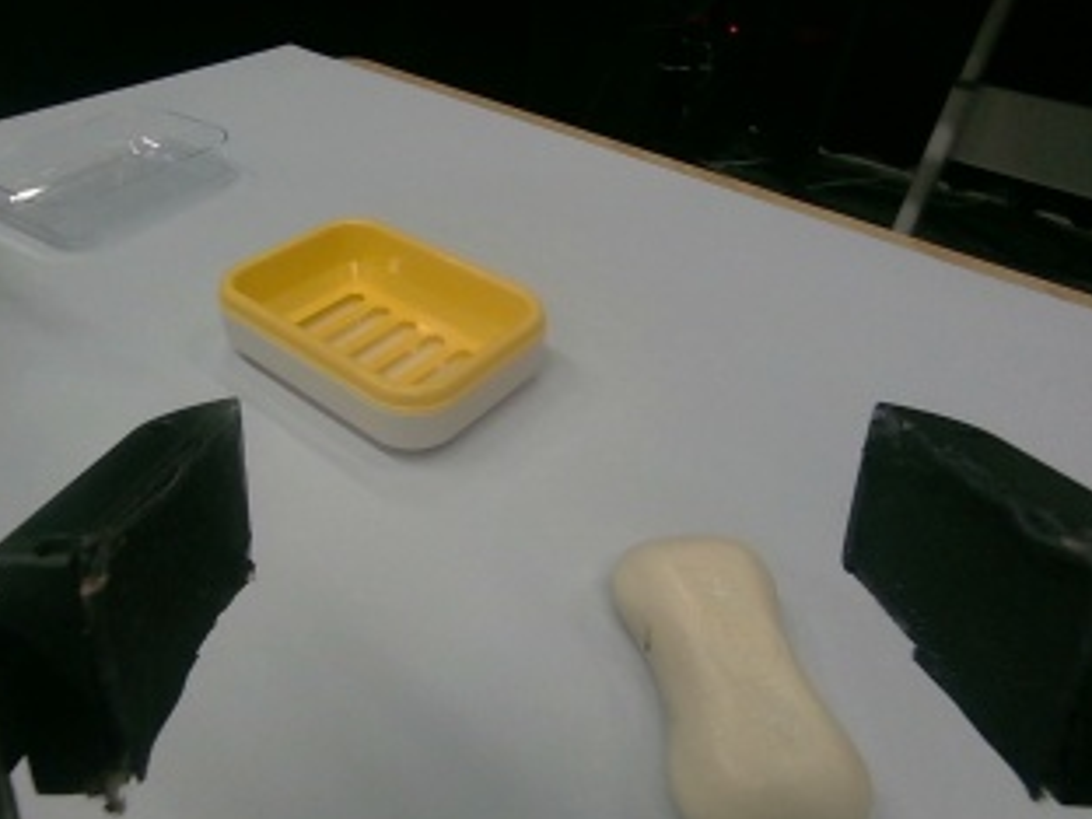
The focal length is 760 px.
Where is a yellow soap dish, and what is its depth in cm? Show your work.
Position in the image: (383, 327)
Endpoints: (234, 266), (508, 391)
Apparent size = sqrt((508 - 234)^2 + (391 - 266)^2) = 301 px
Real size ≈ 13.5 cm
Depth = focal length * real size / apparent size = 760 * 13.5 / 301 = 34.1 cm
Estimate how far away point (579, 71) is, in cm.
166.3
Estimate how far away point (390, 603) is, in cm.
25.2
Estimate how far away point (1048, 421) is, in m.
0.33
